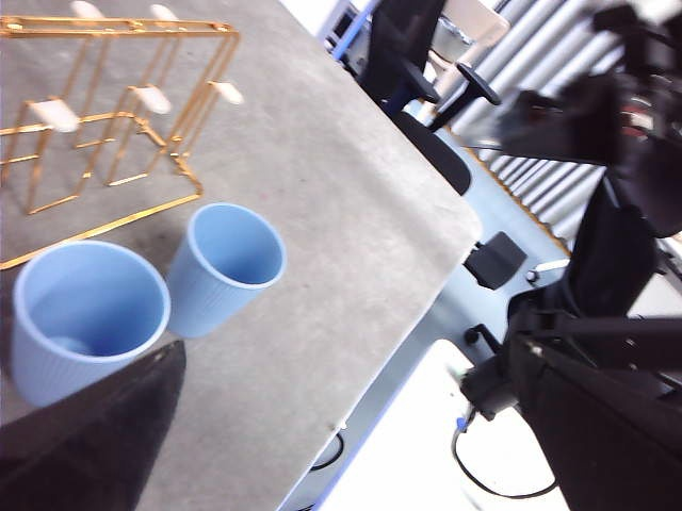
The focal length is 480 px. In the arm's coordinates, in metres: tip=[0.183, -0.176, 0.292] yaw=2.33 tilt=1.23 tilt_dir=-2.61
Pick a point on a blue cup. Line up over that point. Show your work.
Blue cup: at (230, 256)
Spot straight below the gripper: below the image
Gap right in the image ≈ 0.010 m
Gap up in the image ≈ 0.234 m
Image right, in the arm's axes = (cos(yaw), sin(yaw)) = (cos(2.33), sin(2.33)) = (-0.688, 0.725)
Image up, in the arm's axes = (-sin(yaw), cos(yaw)) = (-0.725, -0.688)
Move = gap right × image right + gap up × image up = 0.010 × (-0.688, 0.725) + 0.234 × (-0.725, -0.688) = (-0.177, -0.154) m
Goal = tip + move = (0.183, -0.176) + (-0.177, -0.154) = (0.006, -0.330) m
Length of the move = √((-0.177)² + (-0.154)²) = 0.235 m
Lined up to begin with (within 0.02 m)? 0.235 ≥ 0.02, so no
